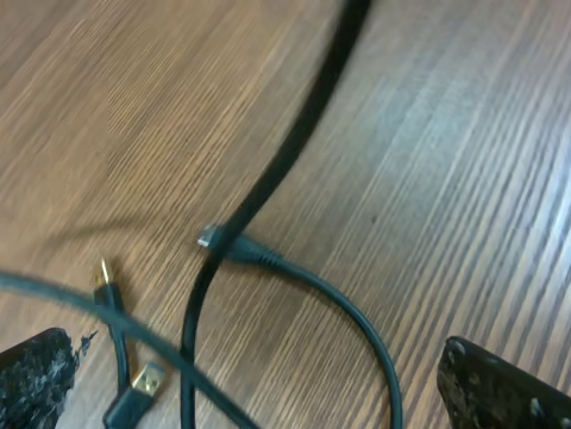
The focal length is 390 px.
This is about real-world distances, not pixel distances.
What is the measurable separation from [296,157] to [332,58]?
0.234ft

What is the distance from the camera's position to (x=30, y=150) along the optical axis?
0.227 metres

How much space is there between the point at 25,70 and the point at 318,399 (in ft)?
0.887

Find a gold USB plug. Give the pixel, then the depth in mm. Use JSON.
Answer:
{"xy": [144, 383], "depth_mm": 188}

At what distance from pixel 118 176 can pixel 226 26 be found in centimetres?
12.2

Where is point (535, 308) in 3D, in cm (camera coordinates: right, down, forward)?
(12.6, 4.7, 20.0)

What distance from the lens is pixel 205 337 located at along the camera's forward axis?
195 millimetres

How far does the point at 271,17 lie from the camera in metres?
0.254

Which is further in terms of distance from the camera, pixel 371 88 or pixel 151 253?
pixel 371 88

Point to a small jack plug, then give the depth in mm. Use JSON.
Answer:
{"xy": [104, 279], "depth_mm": 204}

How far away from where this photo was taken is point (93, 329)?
196 millimetres

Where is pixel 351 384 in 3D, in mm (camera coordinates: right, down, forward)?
(32, 83, 189)

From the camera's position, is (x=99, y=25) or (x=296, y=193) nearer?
(x=296, y=193)

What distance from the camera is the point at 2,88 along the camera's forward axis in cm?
24.0

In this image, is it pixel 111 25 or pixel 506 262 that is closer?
pixel 506 262

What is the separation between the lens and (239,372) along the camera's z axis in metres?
0.190

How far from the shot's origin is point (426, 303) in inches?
7.90

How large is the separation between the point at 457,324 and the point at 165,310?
0.489 ft

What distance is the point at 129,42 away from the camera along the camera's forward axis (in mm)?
250
